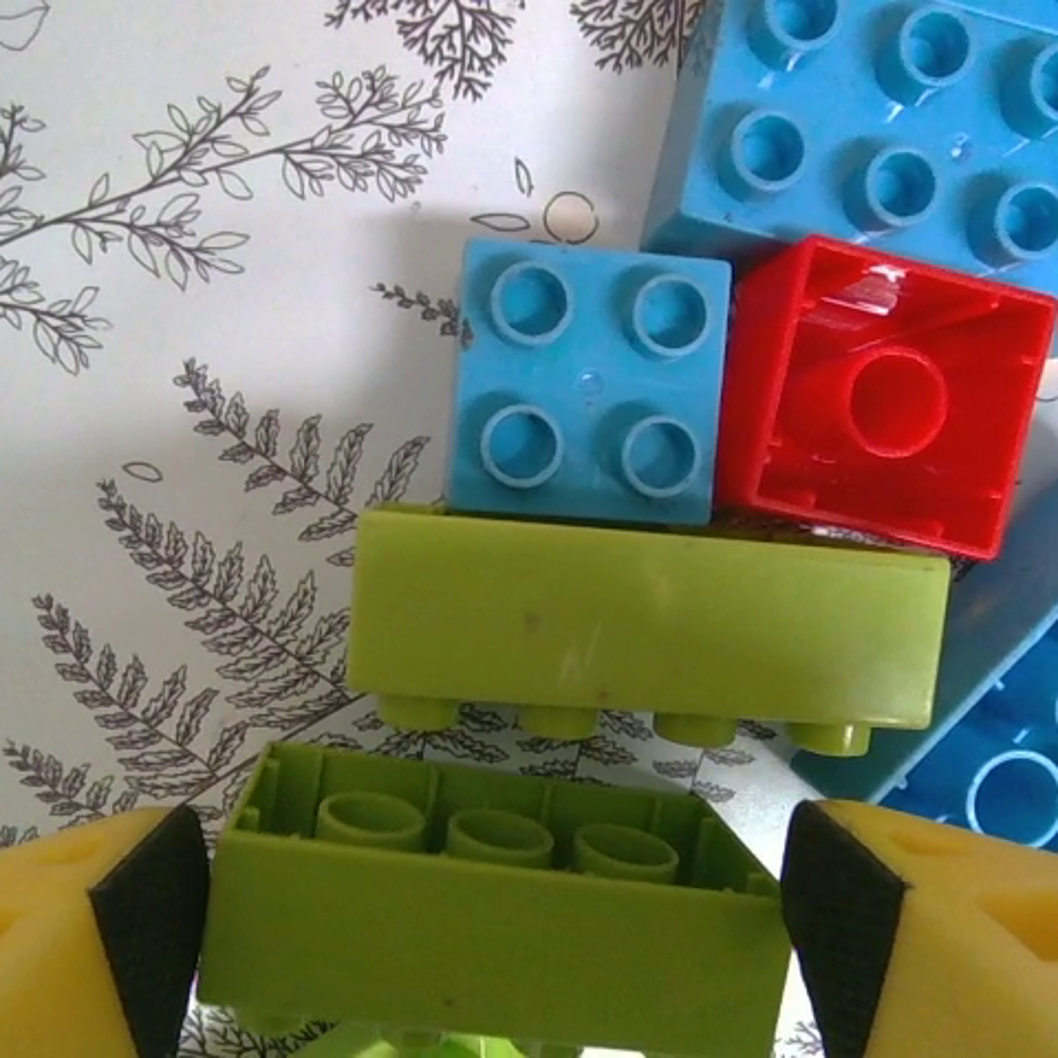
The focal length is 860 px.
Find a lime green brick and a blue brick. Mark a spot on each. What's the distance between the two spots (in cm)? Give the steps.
Lime green brick: at (395, 893), depth ≈ 8.8 cm
Blue brick: at (591, 347), depth ≈ 9.8 cm
Offset in the image plane ≈ 6.2 cm
Depth offset = 9.8 − 8.8 = 1.0 cm
Total distance = √(offset in the image plane² + depth offset²) = √(6.2² + 1.0²) = 6.3 cm
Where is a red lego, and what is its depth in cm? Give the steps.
Position in the image: (880, 369)
Edge pixels: (850, 527), (905, 260)
Span in pixels = √((905 − 850)² + (527 − 260)²) = 273 px
Physical span ≈ 3.1 cm
Depth = focal length × physical span ÷ span in pixels = 860 × 3.1 ÷ 273 = 9.8 cm
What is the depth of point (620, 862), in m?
0.094
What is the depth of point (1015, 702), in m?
0.109
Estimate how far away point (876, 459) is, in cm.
10.4
